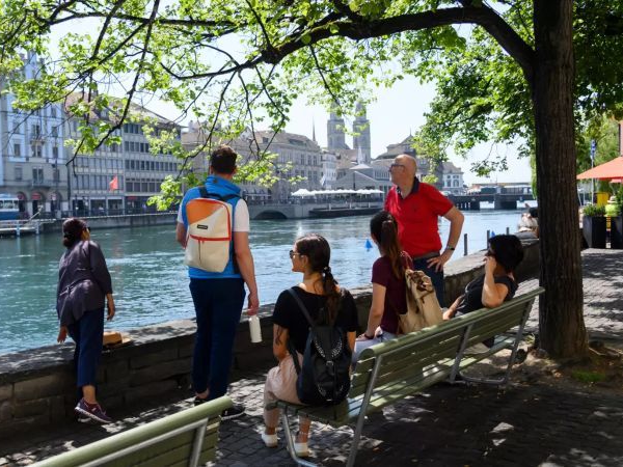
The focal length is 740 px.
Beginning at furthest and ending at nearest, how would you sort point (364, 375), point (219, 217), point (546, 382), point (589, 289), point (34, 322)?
1. point (34, 322)
2. point (589, 289)
3. point (546, 382)
4. point (219, 217)
5. point (364, 375)

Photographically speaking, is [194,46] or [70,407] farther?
[194,46]

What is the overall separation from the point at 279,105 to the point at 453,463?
579 centimetres

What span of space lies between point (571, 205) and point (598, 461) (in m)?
2.48

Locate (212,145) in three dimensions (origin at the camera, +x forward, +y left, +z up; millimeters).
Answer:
(8548, 1148, 1014)

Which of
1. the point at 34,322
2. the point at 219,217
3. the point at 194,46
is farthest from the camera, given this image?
the point at 34,322

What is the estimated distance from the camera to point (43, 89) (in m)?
7.41

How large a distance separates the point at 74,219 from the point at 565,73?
3856 mm

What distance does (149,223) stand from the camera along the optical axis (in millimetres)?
71313

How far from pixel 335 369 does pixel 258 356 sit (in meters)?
2.78

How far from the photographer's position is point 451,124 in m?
19.3

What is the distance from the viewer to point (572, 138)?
586cm

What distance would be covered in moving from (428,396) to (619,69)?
8.37m

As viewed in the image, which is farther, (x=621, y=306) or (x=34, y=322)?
(x=34, y=322)

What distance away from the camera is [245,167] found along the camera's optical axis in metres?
8.61

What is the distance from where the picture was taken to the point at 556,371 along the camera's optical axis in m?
5.79

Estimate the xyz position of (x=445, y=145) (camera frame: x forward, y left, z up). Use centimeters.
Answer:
(2022, -361, 236)

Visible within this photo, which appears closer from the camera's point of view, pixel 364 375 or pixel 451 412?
pixel 364 375

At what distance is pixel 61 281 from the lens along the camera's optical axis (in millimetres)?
5070

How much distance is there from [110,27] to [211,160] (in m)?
4.48

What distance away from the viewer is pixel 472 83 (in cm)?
1769

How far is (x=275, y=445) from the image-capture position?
4225 millimetres

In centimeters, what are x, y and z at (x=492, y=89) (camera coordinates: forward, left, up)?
(1688, -405, 322)
